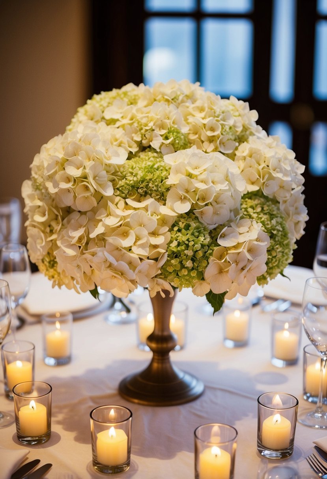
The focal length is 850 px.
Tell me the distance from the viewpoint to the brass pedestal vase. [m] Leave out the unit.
1.35
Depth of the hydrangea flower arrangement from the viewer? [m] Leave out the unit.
1.19
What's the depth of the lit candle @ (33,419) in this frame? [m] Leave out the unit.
1.17
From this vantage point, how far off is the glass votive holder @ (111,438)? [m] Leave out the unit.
1.11
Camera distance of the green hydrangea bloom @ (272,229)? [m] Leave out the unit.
1.21
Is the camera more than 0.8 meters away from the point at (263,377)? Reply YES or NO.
YES
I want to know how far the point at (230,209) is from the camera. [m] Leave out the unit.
1.19
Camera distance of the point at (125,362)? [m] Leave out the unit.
1.45
